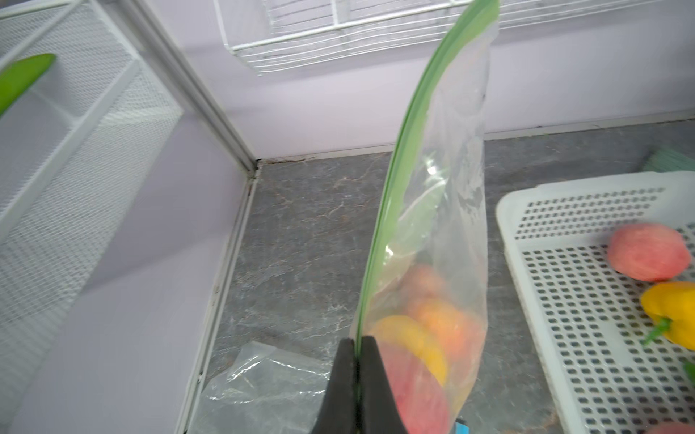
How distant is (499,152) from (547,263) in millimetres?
221

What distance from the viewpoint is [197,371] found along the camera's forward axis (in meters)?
0.407

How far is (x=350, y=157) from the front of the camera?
56.6cm

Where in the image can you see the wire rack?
[338,37]

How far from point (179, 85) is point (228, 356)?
48.0 centimetres

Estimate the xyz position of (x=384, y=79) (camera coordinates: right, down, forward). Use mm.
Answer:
(66, -244, 475)

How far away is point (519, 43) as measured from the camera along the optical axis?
413 millimetres

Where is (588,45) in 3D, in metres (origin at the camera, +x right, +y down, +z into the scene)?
(0.397, -0.264, 0.407)

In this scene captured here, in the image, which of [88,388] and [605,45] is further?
[605,45]

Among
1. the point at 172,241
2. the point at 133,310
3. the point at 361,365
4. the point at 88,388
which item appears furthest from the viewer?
the point at 172,241

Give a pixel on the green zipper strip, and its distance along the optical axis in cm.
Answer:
(398, 157), 8.5 cm

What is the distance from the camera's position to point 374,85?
485 millimetres

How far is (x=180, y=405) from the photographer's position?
0.417 meters

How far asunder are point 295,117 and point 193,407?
53.3 centimetres

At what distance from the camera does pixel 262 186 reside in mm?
574

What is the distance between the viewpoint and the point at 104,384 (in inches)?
13.28

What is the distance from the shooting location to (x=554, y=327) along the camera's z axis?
342 millimetres

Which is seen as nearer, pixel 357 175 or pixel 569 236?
pixel 569 236

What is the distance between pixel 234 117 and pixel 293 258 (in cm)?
34.1
